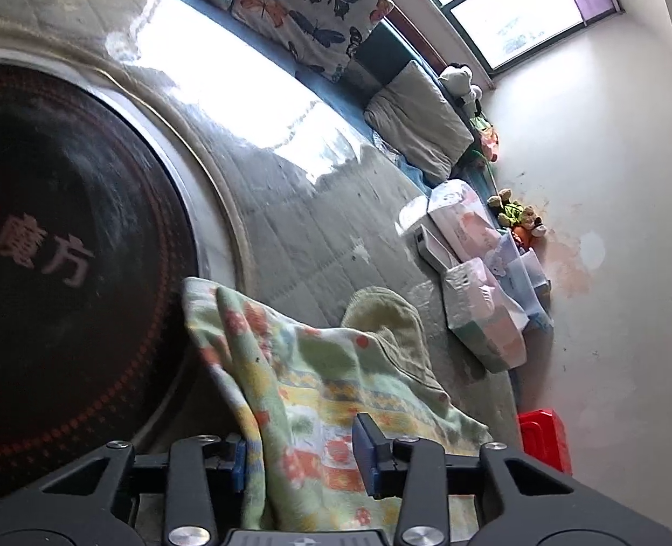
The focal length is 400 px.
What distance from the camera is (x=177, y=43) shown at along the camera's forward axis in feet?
0.939

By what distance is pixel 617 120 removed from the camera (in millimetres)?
1795

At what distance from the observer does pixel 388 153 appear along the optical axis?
67.41 inches

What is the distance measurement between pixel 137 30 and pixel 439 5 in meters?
2.702

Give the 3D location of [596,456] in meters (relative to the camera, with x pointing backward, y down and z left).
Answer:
(-1.285, 0.710, -1.110)

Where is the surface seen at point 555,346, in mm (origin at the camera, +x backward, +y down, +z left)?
(-1647, 309, -1027)

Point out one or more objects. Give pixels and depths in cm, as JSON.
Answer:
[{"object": "dark round plate", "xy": [7, 281], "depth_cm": 12.1}, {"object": "quilted desk", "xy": [304, 205], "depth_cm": 31.0}, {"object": "tissue packs", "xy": [482, 291], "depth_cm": 41.7}, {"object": "olive garment", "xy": [390, 324], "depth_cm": 29.2}]

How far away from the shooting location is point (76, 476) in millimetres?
69

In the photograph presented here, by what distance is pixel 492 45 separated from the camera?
2455mm

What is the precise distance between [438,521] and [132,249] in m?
0.175

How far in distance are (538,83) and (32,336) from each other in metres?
3.025

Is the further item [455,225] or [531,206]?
[531,206]

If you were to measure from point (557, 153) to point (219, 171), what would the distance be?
235.1cm

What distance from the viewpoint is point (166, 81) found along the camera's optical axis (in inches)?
9.94

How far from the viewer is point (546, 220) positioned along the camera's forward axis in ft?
6.381

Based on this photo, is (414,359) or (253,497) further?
(414,359)

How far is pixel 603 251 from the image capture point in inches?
64.63
